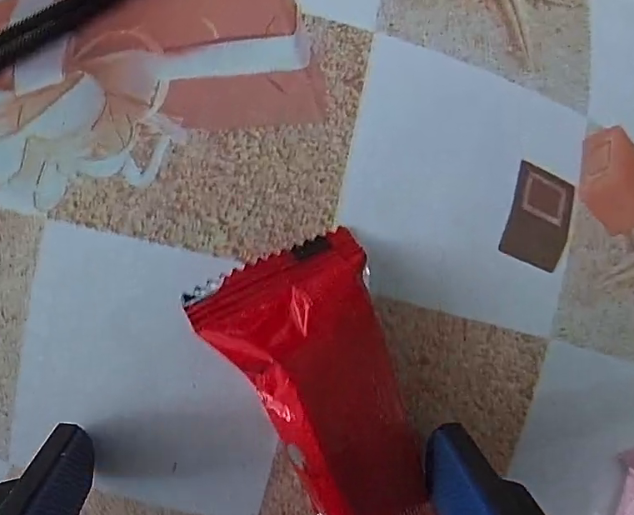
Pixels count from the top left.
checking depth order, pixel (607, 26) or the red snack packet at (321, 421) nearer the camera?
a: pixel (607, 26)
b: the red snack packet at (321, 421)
b: the red snack packet at (321, 421)
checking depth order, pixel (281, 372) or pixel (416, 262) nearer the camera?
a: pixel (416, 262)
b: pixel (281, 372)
b: pixel (281, 372)
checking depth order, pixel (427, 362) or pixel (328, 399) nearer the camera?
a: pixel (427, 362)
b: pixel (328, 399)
b: pixel (328, 399)
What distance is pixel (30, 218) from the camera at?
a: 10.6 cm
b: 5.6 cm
a: 10.6 cm
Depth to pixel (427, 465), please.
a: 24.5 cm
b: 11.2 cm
b: 11.2 cm
